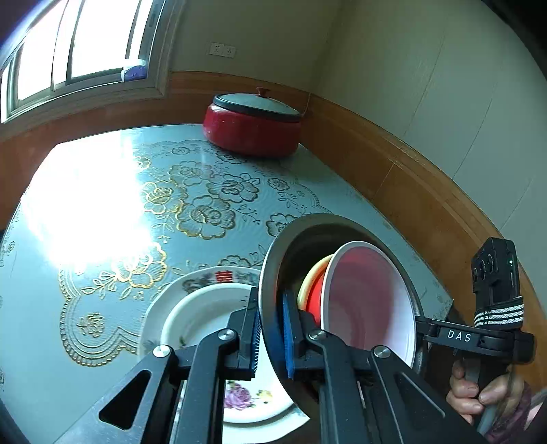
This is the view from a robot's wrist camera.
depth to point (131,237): 29.0 centimeters.
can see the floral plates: True.
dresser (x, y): Dresser not visible.
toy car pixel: Not in frame.
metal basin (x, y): (337,224)
